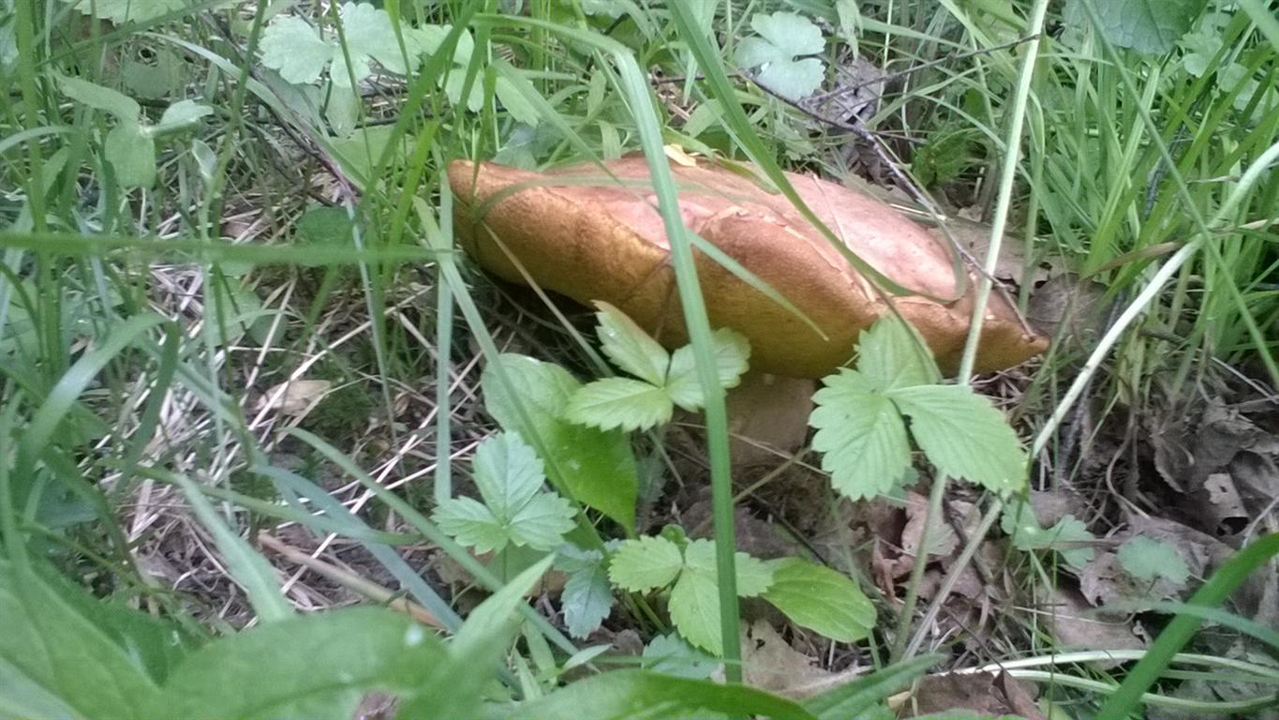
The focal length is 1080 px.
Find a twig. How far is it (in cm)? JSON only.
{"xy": [349, 580], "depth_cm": 26.7}
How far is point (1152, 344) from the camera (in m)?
0.364
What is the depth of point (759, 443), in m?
0.325
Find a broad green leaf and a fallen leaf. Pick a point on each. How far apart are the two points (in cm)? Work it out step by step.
Broad green leaf: pixel (564, 439), depth ≈ 28.2 cm
Fallen leaf: pixel (1086, 625), depth ≈ 30.6 cm
Gap across the image ≈ 15.6 cm
Depth gap = 30.6 - 28.2 = 2.4 cm
Distance = √(gap across the image² + depth gap²) = √(15.6² + 2.4²) = 15.8 cm
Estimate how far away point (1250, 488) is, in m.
0.340
